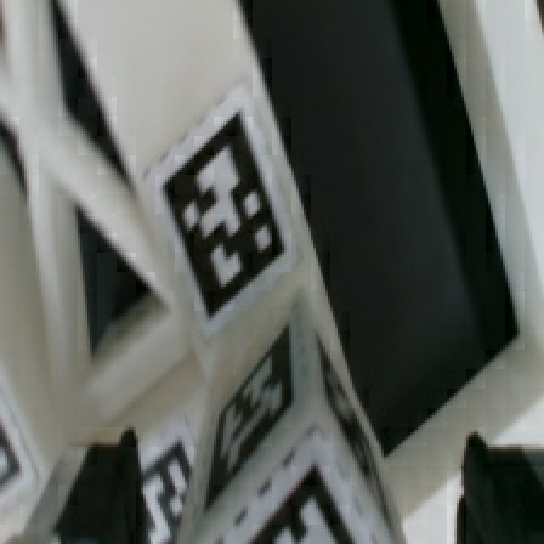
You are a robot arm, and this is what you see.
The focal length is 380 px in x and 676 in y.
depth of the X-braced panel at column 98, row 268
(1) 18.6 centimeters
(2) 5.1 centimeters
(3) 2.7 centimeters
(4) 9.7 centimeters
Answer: 1
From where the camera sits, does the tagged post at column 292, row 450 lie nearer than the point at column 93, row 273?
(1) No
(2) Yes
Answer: 2
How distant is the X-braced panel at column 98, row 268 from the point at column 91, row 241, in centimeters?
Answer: 0.8 centimeters
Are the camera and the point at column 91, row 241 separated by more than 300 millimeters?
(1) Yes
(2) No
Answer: 2
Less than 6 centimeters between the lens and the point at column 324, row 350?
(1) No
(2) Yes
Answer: 1
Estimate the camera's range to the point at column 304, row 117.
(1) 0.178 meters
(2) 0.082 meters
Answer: 1
